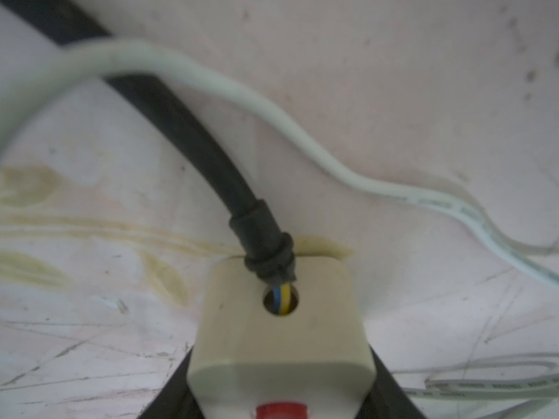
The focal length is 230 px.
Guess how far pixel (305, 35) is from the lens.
About 42mm.
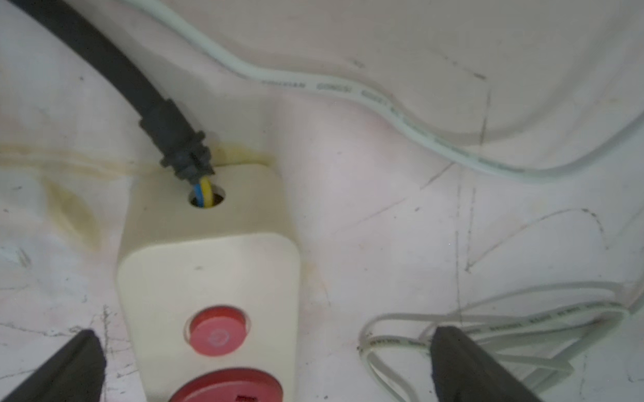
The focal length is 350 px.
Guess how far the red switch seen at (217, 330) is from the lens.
About 100mm.
